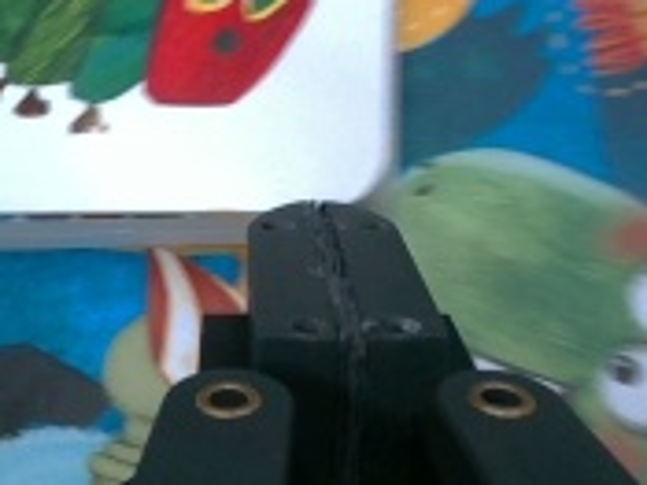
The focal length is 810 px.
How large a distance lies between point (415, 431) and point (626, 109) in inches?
3.01

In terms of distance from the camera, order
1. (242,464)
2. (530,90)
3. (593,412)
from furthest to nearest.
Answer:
(530,90)
(593,412)
(242,464)

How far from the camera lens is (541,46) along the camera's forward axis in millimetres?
136

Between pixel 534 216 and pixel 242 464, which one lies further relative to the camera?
pixel 534 216

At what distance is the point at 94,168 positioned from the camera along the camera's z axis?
127 millimetres

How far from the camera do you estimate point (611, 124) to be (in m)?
0.127

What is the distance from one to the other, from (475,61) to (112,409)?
0.266 feet

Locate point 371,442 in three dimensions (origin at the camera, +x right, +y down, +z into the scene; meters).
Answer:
(0.004, 0.018, 0.073)

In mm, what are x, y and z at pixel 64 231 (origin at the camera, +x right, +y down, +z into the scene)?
(-42, -2, 127)

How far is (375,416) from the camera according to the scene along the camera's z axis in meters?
0.072

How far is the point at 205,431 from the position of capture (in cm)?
6.3

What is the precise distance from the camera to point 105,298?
0.127 metres

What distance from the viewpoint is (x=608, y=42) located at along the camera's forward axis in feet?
0.439

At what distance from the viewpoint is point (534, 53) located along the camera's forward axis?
0.135m

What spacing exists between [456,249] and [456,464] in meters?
0.061

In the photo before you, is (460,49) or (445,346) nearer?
(445,346)

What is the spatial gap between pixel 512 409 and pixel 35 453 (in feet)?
0.257

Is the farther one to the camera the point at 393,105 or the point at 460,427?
the point at 393,105

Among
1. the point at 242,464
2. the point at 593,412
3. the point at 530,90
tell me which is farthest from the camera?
the point at 530,90

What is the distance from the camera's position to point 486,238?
122 mm

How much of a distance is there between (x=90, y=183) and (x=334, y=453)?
2.78 inches

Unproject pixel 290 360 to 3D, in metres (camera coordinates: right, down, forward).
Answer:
(-0.003, 0.010, 0.071)
